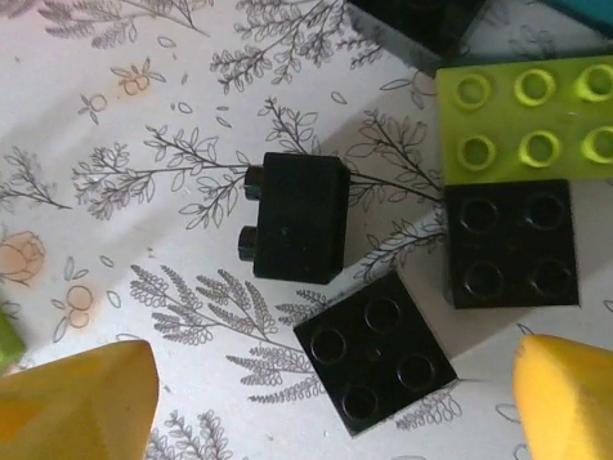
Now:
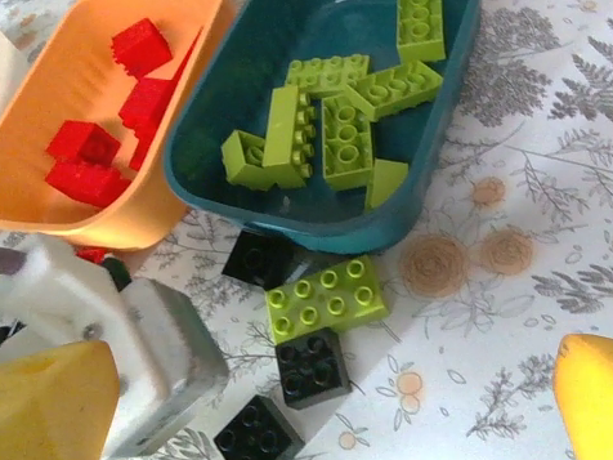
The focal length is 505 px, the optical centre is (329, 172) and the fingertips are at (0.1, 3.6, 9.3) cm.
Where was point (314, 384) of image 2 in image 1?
[532, 291]
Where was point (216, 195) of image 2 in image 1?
out of view
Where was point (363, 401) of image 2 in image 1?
[576, 317]
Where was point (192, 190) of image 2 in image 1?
out of view
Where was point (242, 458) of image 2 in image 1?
[358, 386]
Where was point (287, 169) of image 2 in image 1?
out of view
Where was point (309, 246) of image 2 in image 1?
out of view
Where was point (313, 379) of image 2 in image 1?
[530, 279]
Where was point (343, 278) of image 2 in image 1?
out of view
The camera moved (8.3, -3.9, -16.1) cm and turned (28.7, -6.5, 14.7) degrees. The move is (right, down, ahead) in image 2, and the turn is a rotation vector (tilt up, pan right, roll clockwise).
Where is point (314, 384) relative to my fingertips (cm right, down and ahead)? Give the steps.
Match in image 1: (532, 291)
Lens distortion: small
Without the rotation = (532, 291) rotated by (-28.7, 6.5, -14.7) degrees = (744, 548)
Shift in x = 744 − 314 = 430 px
Pixels from centre = 744 − 329 = 415 px
Depth = (focal length × move right − pixels from centre × move ahead) ÷ shift = (505 × 8.3 − 415 × (-16.1)) ÷ 430 = (4191.5 − (-6681.5)) ÷ 430 = 10873 ÷ 430 = 25.3 cm
Right of the camera = (x − centre x) × depth ÷ focal length = (314 − 329) × 25.3 ÷ 505 = -0.8 cm
Down from the camera = (y − centre y) × depth ÷ focal length = (384 − 172) × 25.3 ÷ 505 = 10.6 cm
From the fingertips = (right, down, depth) − fingertips = (-0.8, 10.6, 25.3) − (0.1, 3.6, 9.3) = (-0.9, 7.0, 16.0) cm
Is that point where the fingertips would close? no
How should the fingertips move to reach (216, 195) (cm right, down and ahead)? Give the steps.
Match in image 1: out of view, so can't triangulate
Depth ≈ 33.5 cm
Right of the camera = (x − centre x) × depth ÷ focal length = (216 − 329) × 33.5 ÷ 505 = -7.5 cm
Down from the camera = (y − centre y) × depth ÷ focal length = (195 − 172) × 33.5 ÷ 505 = 1.5 cm
From the fingertips = (right, down, depth) − fingertips = (-7.5, 1.5, 33.5) − (0.1, 3.6, 9.3) = (-7.6, -2.1, 24.2) cm
Is that point where the fingertips would close? no
